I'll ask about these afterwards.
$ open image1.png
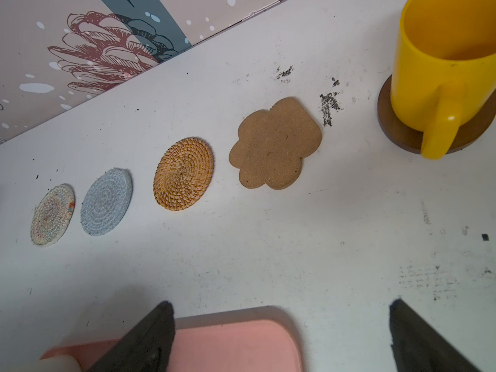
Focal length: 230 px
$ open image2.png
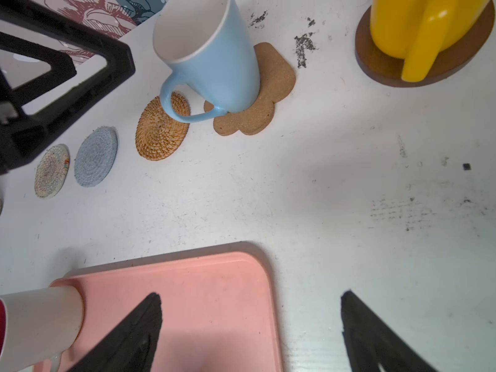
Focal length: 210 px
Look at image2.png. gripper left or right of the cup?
right

